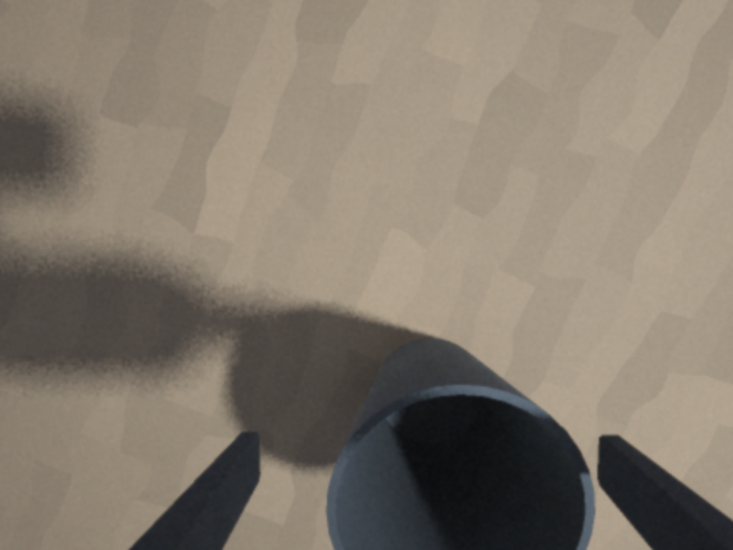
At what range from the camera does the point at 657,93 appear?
0.719ft

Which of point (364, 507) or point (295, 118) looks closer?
point (364, 507)

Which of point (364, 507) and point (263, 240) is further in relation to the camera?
point (263, 240)

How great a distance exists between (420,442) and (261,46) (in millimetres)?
213

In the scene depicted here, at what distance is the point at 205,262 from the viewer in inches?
9.40

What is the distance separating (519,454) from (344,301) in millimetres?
108

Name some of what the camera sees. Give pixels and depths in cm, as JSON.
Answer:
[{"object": "cup", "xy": [457, 475], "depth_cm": 21.5}]

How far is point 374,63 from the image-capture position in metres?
0.223

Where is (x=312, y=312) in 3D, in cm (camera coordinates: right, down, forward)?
(-2.8, 1.9, 24.0)

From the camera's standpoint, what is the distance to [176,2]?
0.732 ft

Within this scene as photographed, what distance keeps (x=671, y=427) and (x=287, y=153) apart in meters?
0.244

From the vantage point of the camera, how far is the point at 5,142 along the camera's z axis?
0.772 ft

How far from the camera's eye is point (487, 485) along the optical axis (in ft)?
0.656

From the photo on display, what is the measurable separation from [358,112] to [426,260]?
0.080 m

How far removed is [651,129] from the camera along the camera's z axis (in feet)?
0.726

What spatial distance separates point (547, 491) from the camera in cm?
16.6

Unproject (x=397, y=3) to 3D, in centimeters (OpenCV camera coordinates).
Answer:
(1.5, -12.7, 21.9)
